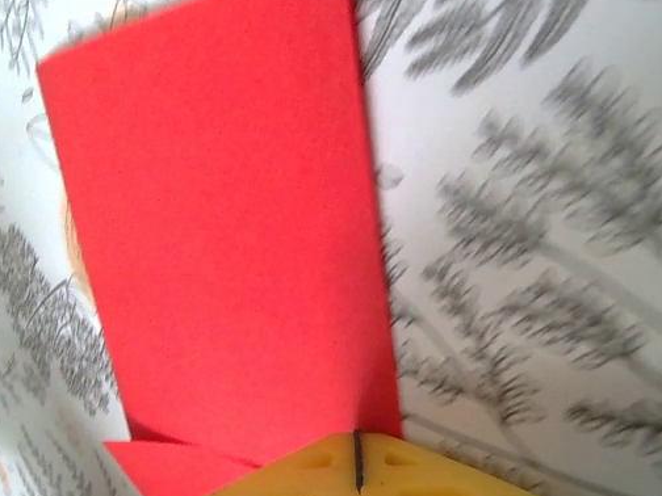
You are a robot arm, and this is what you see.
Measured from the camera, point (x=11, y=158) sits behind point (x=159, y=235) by 0.044 m.
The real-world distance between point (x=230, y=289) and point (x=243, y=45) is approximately 0.046 m.
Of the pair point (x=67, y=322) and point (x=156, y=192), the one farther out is point (x=67, y=322).
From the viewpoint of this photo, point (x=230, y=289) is 0.105 m away.
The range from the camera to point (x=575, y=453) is 0.067 m.
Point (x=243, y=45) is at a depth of 0.086 m.
